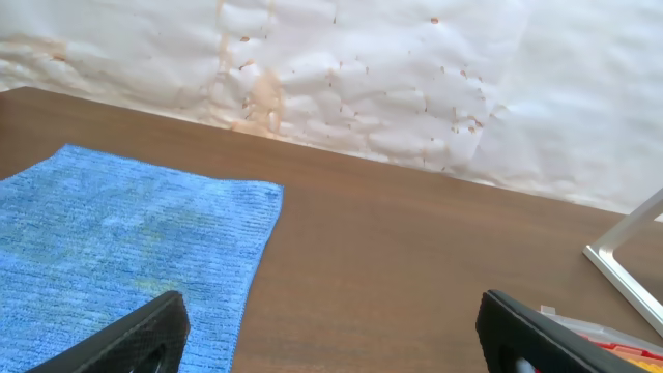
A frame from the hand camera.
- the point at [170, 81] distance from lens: 583 millimeters
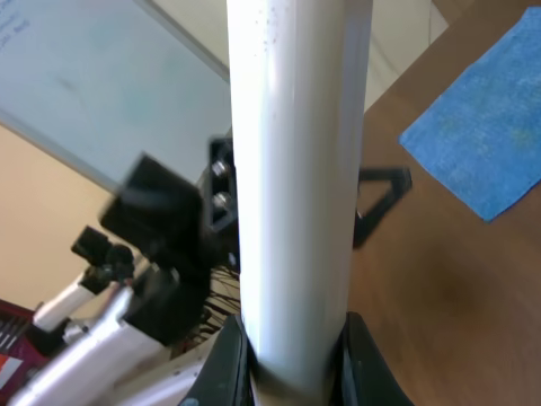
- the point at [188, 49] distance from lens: 1861 millimeters
